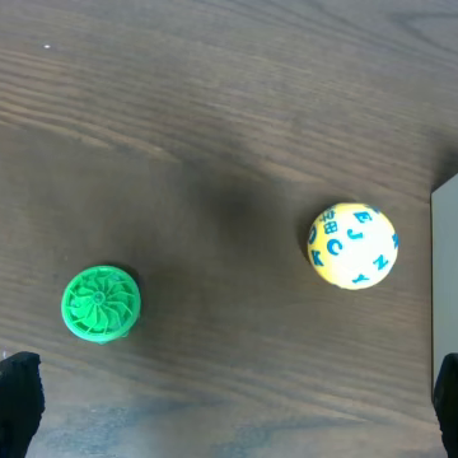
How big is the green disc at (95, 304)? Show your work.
Actual span ≈ 5.2 cm
Opposite edges: (61, 304), (140, 304)
Span in pixels = 140 − 61 = 79 px
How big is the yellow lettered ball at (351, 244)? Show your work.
Actual span ≈ 6.2 cm
Opposite edges: (312, 225), (392, 265)
Span in pixels = √((392 − 312)² + (265 − 225)²) = 89 px
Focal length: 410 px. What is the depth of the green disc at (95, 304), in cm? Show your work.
Distance = focal length × actual span / span in pixels = 410 × 5.2 / 79 = 27.0 cm
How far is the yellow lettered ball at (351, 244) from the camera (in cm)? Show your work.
Distance = focal length × actual span / span in pixels = 410 × 6.2 / 89 = 28.6 cm
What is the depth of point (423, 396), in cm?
31.5
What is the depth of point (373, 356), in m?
0.32
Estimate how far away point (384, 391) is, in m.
0.31
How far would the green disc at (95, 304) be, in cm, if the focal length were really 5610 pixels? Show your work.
Distance = focal length × actual span / span in pixels = 5610 × 5.2 / 79 = 369.3 cm
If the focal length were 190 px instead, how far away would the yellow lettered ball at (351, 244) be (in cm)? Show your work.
Distance = focal length × actual span / span in pixels = 190 × 6.2 / 89 = 13.2 cm
